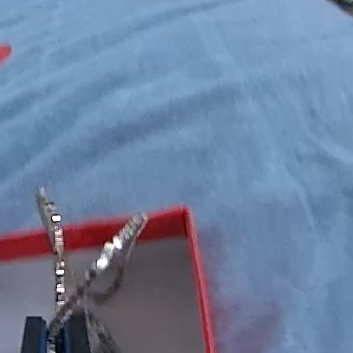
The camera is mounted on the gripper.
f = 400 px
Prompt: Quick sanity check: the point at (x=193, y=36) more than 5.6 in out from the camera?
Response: Yes.

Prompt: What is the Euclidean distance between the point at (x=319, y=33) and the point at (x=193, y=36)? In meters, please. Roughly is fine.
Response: 0.10

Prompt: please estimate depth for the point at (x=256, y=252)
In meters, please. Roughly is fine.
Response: 0.17

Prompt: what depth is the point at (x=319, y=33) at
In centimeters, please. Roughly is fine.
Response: 29

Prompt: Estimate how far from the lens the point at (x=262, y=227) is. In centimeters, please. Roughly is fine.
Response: 17

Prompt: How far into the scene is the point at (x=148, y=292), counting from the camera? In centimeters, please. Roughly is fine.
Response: 16

